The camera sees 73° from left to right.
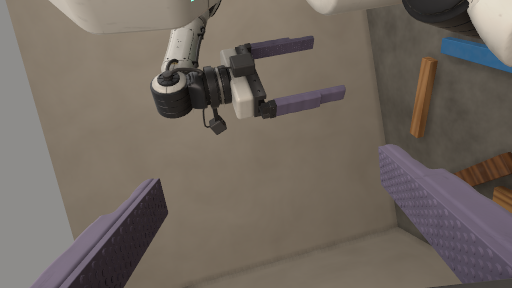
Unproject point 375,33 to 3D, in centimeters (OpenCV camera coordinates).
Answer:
(88.1, -81.4, 255.9)

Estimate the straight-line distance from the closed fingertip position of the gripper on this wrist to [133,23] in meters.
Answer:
0.263

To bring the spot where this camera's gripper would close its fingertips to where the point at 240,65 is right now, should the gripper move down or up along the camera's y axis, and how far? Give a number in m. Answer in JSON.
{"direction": "up", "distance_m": 0.144}

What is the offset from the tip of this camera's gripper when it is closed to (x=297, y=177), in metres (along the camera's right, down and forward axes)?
(0.308, 0.233, 2.440)

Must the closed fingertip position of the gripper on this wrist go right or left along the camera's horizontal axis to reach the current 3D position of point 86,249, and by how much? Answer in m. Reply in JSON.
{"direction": "left", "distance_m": 0.073}

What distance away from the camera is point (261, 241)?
8.681 feet

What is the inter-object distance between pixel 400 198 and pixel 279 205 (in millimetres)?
2514

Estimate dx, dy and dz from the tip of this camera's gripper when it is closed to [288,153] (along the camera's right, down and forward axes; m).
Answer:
(0.237, 0.049, 2.407)

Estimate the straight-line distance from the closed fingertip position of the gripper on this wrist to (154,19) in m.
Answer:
0.254

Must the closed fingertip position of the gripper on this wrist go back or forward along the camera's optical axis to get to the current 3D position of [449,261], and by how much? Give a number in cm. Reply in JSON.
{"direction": "back", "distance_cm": 8.1}

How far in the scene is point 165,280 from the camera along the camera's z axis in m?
2.539

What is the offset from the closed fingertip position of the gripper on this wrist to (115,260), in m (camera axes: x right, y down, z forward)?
(-0.066, 0.026, -0.064)

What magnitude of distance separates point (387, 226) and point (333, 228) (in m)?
0.469

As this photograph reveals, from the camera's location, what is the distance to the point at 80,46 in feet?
7.461

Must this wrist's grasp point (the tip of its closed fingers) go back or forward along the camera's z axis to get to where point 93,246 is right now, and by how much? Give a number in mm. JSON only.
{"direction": "back", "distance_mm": 71}

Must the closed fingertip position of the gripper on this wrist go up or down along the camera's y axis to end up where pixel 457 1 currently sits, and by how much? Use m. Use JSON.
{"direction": "up", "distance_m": 0.129}

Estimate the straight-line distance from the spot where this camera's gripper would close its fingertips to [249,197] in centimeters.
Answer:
241.6

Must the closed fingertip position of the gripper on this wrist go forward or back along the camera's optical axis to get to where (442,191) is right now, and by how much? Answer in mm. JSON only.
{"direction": "back", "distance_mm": 74}

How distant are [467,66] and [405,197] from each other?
1.983 metres

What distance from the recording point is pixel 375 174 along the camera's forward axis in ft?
9.075
